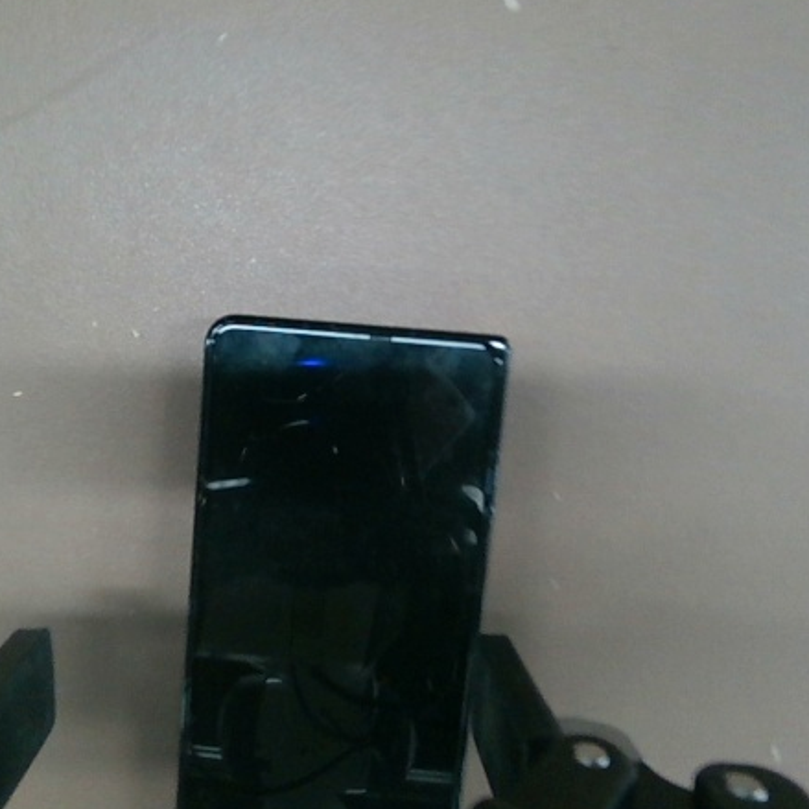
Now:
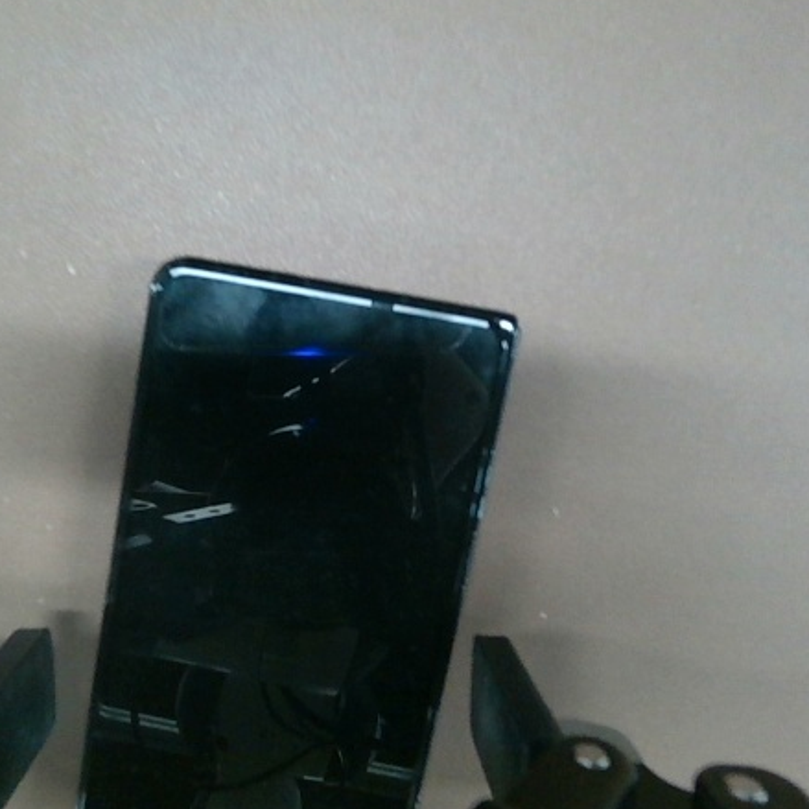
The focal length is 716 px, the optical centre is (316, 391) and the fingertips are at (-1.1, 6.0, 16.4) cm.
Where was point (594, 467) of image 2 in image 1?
[587, 457]
